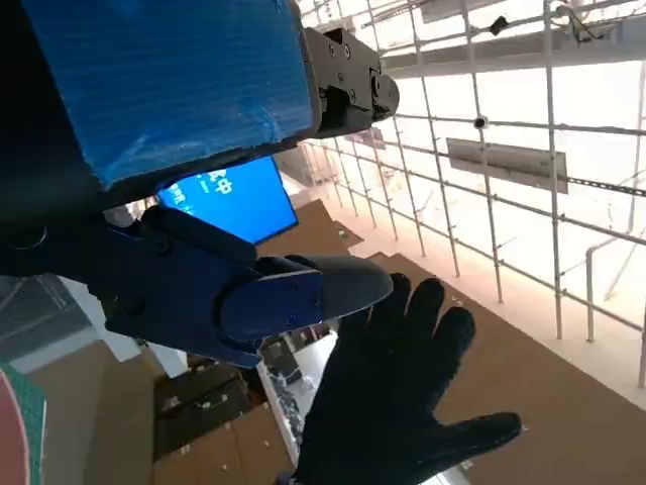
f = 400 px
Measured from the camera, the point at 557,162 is 2.675 m away.
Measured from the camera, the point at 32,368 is 1.169 m away.
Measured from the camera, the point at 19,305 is 1.148 m away.
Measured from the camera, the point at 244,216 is 1.355 m away.
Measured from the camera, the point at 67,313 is 1.200 m away.
